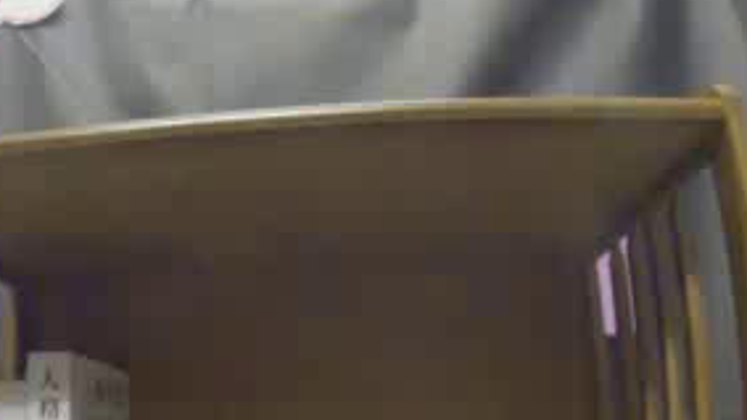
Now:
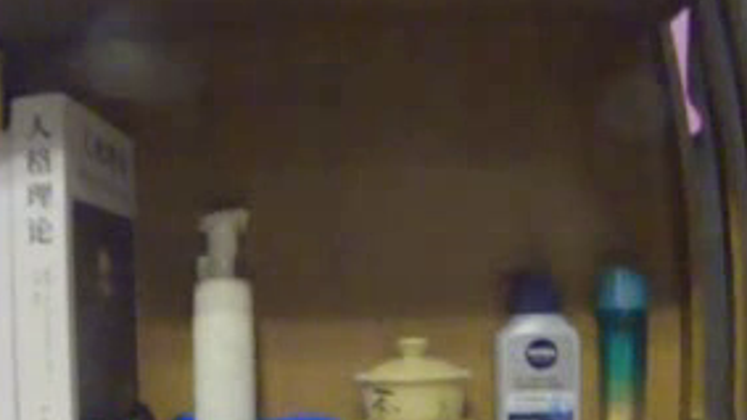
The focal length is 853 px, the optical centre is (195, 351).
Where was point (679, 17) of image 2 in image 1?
[602, 259]
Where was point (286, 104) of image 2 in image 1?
[258, 340]
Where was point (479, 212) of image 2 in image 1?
out of view
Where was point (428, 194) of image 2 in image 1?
[376, 419]
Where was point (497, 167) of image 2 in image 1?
[436, 396]
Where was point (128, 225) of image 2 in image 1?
out of view
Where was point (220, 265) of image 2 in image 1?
out of view
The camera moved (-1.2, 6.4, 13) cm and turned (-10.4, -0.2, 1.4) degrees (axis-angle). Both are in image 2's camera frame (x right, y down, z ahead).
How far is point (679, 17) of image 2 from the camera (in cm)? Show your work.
In image 1: (602, 259)
Lens distortion: too large to triangulate
Depth ≈ 50.5 cm
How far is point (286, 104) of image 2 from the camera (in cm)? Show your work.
In image 1: (258, 340)
Lens distortion: too large to triangulate
Depth ≈ 61.6 cm
